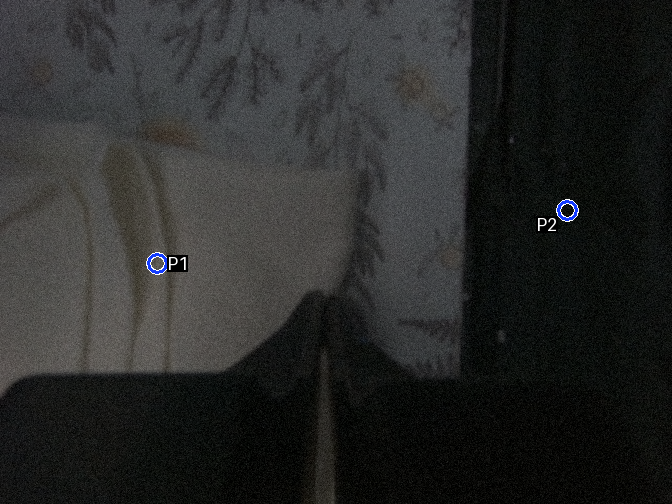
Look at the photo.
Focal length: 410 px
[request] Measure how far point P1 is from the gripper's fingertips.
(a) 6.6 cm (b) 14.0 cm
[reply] (a) 6.6 cm
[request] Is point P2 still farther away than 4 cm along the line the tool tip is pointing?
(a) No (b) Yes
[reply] (a) No
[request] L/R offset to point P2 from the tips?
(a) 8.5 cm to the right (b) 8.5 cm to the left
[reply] (a) 8.5 cm to the right
